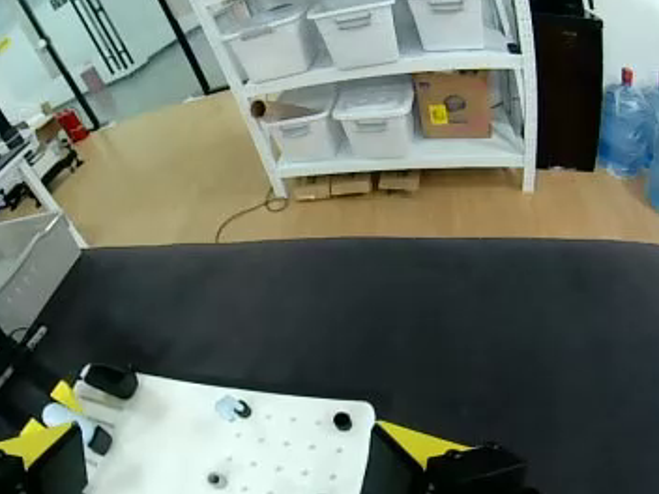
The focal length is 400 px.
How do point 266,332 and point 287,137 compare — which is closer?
point 266,332

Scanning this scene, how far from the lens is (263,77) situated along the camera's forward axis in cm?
145.2

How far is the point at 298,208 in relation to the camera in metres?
1.799

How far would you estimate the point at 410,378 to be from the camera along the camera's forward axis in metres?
0.286

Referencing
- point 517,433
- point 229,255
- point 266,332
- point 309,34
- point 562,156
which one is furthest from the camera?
point 562,156

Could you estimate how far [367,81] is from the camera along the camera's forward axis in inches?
65.46

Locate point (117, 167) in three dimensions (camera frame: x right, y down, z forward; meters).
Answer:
(-1.688, -0.695, 2.857)

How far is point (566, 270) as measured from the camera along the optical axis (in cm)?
32.4

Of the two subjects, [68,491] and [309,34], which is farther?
[309,34]

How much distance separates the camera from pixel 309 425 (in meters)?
0.265

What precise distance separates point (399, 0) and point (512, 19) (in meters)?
0.564

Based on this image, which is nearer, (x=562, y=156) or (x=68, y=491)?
(x=68, y=491)

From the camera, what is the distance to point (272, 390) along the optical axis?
301mm

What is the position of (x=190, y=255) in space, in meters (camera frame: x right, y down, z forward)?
(-0.168, 0.009, 0.459)

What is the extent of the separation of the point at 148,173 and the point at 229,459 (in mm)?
2701

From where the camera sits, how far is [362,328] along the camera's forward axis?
1.083ft

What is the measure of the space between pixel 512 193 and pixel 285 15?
113.8 centimetres

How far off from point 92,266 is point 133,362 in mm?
225

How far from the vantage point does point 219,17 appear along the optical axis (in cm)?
143.4

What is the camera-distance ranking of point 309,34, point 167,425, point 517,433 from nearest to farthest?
point 517,433
point 167,425
point 309,34

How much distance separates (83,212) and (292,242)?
2.657 m

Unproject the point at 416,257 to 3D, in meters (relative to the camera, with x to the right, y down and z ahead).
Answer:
(0.084, 0.008, 0.375)

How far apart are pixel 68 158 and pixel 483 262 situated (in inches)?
155.67
